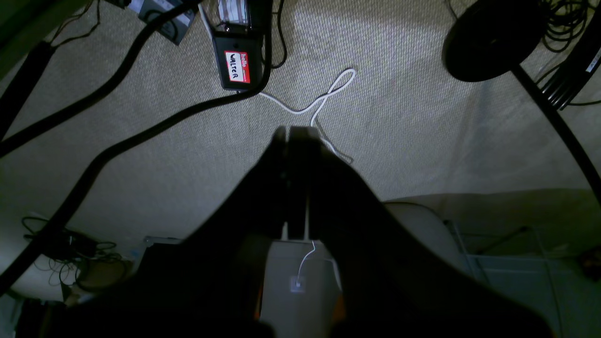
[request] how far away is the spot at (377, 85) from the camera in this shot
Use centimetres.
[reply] About 48.2 centimetres
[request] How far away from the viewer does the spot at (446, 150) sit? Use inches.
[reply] About 24.4 inches
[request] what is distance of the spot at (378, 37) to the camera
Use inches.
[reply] About 16.4 inches
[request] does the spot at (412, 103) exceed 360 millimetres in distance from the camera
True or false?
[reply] True
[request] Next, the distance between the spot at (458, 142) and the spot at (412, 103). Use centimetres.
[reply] About 17.8 centimetres
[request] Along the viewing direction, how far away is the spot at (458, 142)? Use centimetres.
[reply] About 59.5 centimetres
